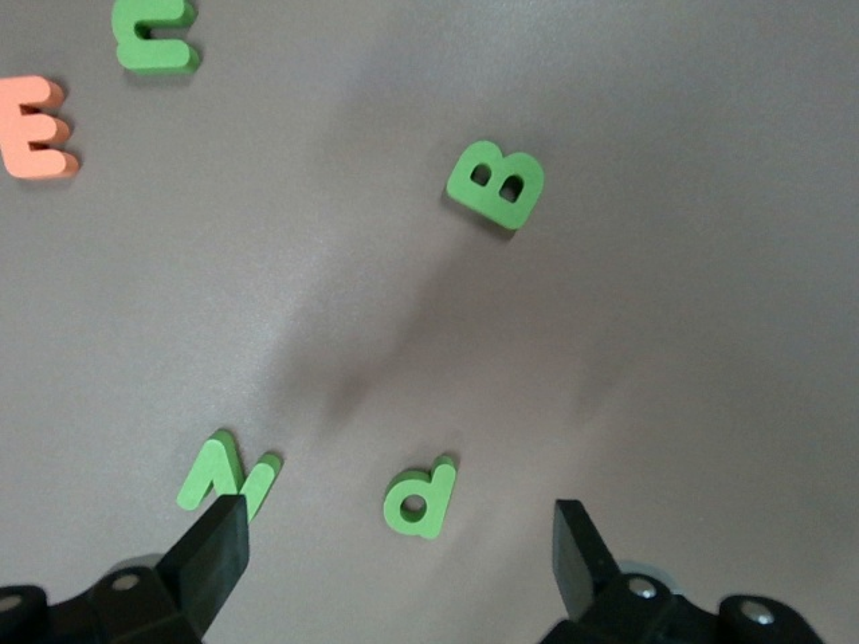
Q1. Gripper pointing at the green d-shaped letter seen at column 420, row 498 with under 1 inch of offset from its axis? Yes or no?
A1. yes

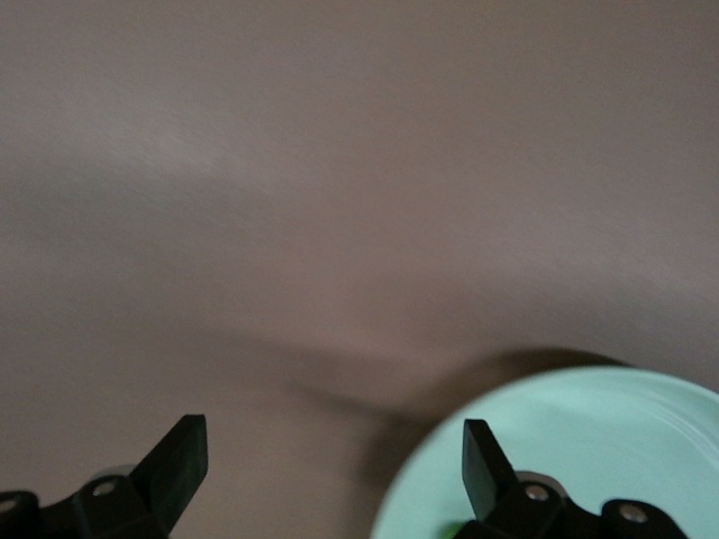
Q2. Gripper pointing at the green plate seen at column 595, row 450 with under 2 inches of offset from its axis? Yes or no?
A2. no

